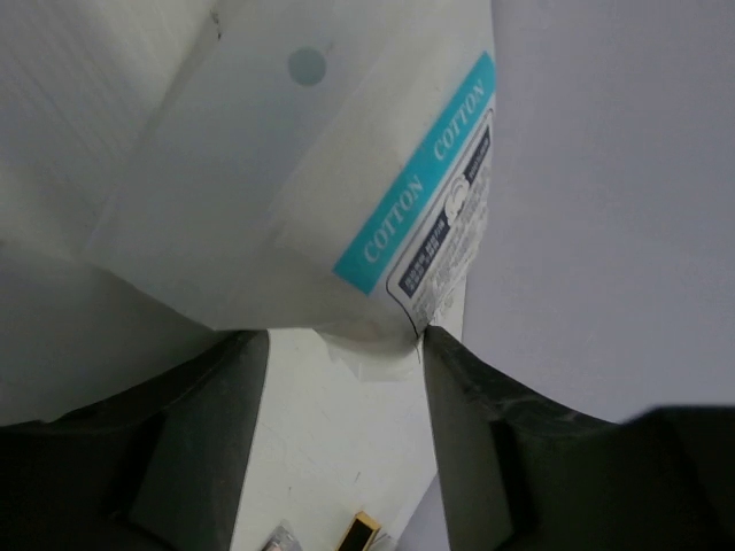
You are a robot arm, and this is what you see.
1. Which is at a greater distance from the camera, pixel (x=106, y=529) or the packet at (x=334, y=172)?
As for pixel (x=106, y=529) and the packet at (x=334, y=172), the farther away is the packet at (x=334, y=172).
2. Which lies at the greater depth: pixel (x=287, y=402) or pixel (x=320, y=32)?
Of pixel (x=287, y=402) and pixel (x=320, y=32), the one with the larger depth is pixel (x=287, y=402).
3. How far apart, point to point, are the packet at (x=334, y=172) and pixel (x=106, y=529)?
The distance separating the packet at (x=334, y=172) and pixel (x=106, y=529) is roughly 7.7 cm.
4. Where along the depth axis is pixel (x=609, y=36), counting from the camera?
Pixel (x=609, y=36) sits 17.8 cm from the camera.
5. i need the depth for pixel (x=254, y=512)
The depth at pixel (x=254, y=512) is 21.7 cm.
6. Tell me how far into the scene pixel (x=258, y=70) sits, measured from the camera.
Along the camera's viewing axis, pixel (x=258, y=70) is 9.4 cm out.
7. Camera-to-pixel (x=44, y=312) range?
As far as I can tell, pixel (x=44, y=312) is 8.8 cm from the camera.
